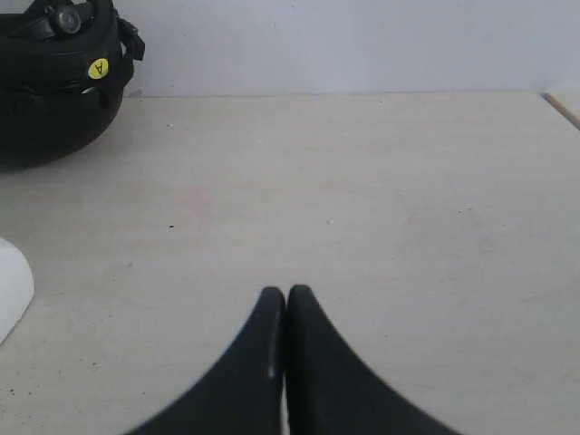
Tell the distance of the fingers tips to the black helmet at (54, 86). 40 centimetres
